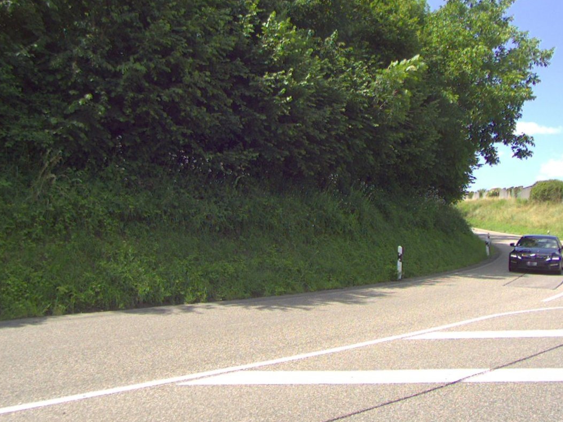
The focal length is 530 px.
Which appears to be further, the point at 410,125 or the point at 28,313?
the point at 410,125

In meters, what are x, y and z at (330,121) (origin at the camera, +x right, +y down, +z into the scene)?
(1.60, -2.90, 18.17)

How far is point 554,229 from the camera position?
6987 centimetres

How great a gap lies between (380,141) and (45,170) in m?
13.1

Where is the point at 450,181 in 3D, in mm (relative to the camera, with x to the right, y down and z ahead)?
(9388, -1593, 31115)

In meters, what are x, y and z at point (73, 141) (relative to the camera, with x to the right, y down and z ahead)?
(-5.09, -1.64, 12.43)

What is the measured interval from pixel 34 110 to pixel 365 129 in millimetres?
12156

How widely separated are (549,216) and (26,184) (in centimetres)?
7569

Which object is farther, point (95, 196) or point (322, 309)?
point (95, 196)

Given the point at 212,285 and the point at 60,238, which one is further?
the point at 212,285

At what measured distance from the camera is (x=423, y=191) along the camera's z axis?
26.8m

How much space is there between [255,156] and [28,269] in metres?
9.37

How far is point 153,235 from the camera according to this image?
12224 mm

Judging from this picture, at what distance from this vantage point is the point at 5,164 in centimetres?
1110

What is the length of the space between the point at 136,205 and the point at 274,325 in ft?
17.4

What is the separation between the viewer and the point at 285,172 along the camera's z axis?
18376 mm

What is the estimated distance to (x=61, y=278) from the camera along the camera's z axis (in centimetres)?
986

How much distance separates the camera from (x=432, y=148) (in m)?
30.1

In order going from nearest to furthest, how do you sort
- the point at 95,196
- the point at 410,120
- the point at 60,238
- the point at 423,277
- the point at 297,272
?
the point at 60,238 → the point at 95,196 → the point at 297,272 → the point at 423,277 → the point at 410,120

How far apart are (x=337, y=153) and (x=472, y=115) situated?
34.3 ft

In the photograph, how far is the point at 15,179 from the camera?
35.8 feet

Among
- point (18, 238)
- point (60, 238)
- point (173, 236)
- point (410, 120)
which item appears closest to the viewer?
point (18, 238)

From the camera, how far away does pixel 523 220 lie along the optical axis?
8175 centimetres
